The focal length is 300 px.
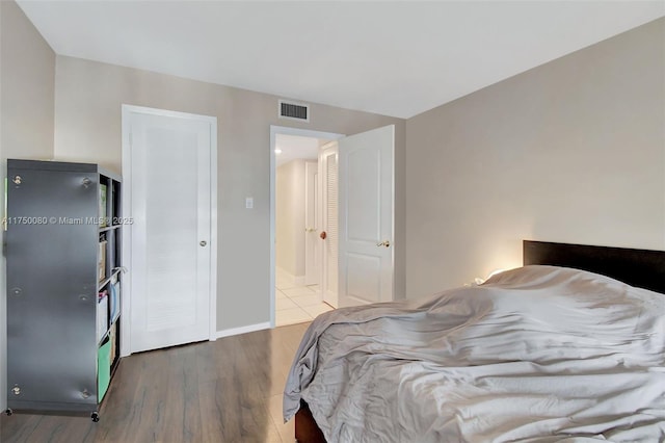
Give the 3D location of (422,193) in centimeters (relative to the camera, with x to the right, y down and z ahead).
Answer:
(105, -32, 350)

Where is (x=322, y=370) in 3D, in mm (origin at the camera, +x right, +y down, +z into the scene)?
(-43, 650, 1307)

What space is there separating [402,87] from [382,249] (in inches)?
62.3

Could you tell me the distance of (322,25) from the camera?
1.98m

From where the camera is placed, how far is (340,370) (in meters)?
1.27

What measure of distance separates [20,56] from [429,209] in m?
3.50

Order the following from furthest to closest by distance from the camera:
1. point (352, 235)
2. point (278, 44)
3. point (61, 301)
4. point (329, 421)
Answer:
1. point (352, 235)
2. point (278, 44)
3. point (61, 301)
4. point (329, 421)

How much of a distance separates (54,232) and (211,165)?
1.32 meters

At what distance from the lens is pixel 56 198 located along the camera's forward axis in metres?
1.71

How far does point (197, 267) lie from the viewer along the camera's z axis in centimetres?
277

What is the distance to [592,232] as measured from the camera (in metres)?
2.07

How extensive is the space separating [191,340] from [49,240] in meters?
1.46

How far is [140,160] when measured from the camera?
8.38 feet

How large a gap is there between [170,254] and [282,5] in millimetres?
2134

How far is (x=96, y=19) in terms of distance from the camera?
1933 mm

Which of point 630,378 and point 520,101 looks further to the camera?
point 520,101

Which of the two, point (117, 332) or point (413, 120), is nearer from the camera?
point (117, 332)

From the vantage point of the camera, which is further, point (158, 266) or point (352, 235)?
point (352, 235)

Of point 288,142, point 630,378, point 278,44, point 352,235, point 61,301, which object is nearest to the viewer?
point 630,378

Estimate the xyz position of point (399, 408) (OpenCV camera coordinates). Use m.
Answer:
(0.21, 0.59, 0.94)

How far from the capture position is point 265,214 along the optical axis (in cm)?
308

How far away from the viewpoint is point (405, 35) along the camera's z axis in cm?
208

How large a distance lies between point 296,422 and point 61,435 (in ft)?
4.07
